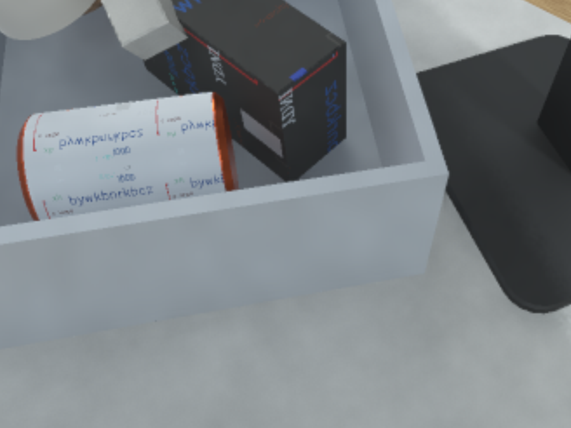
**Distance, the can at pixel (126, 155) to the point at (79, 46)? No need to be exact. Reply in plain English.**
It comes to 24 cm.

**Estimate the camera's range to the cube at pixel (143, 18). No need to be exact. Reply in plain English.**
Its depth is about 40 cm.

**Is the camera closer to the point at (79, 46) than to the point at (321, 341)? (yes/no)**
no

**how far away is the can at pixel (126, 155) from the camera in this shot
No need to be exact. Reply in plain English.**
Depth: 36 cm.

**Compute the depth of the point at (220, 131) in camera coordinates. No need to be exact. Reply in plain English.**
It's 36 cm away.

